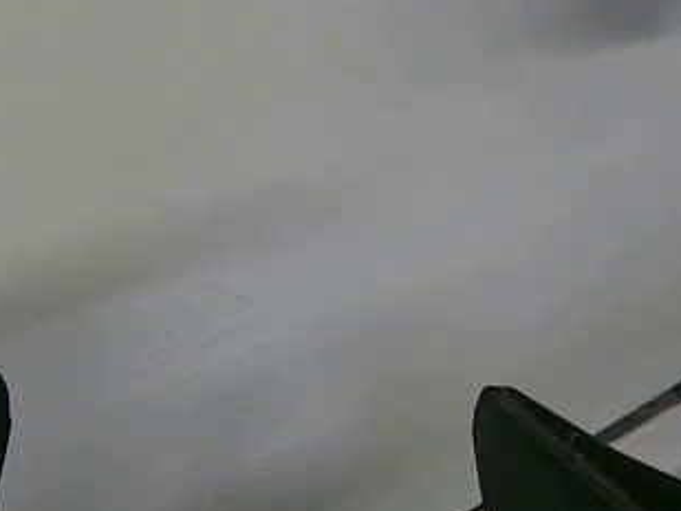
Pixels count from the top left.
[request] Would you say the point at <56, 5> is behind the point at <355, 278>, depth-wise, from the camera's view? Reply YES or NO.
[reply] NO
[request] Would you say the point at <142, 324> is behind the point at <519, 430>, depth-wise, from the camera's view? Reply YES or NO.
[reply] YES
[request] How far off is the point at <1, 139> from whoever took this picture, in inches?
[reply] 10.0in
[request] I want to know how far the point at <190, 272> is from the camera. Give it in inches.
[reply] 11.2in
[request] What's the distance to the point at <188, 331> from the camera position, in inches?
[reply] 11.1in
